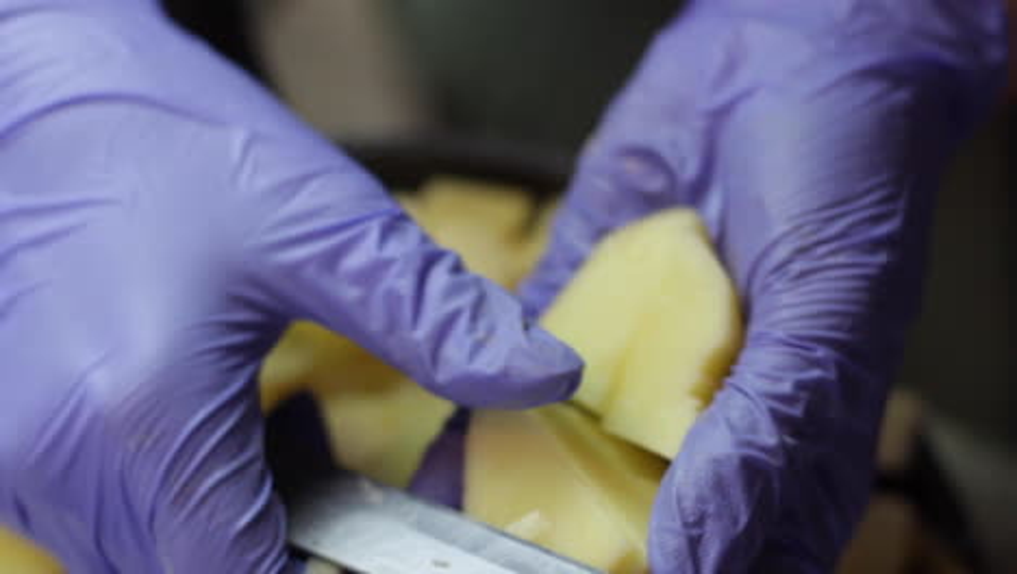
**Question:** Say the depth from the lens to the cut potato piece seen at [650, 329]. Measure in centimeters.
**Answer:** 27.5

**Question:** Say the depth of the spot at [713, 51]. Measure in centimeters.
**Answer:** 30.9

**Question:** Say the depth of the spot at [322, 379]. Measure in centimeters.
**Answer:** 32.6

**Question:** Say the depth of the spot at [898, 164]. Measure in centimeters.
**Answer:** 28.5

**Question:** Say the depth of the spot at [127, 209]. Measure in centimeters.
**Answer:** 26.6

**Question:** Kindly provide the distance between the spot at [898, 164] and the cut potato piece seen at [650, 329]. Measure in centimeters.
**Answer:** 6.2

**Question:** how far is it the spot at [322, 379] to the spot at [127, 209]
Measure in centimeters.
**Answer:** 7.6

